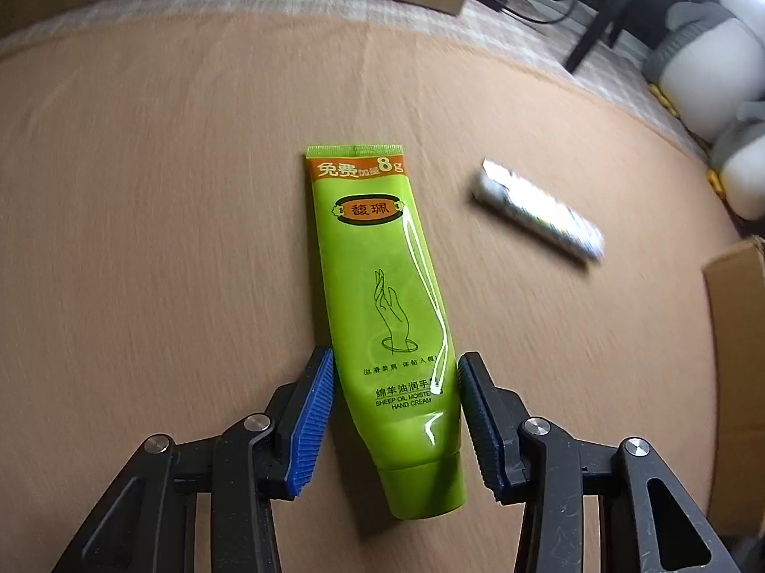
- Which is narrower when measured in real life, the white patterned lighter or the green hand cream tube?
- the white patterned lighter
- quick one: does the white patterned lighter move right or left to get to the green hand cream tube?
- left
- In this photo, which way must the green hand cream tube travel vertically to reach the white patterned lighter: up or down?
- up
